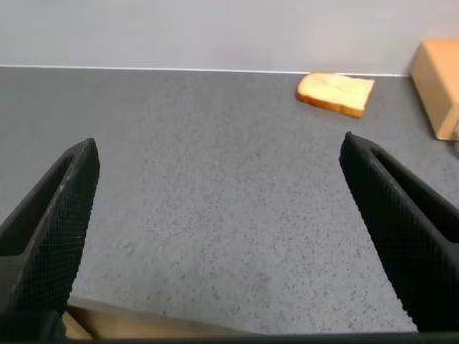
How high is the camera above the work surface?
399 mm

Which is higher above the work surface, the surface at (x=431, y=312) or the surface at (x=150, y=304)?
the surface at (x=431, y=312)

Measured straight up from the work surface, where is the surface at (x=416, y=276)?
316 mm

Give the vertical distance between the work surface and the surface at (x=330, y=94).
21 mm

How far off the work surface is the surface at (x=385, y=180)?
324 mm

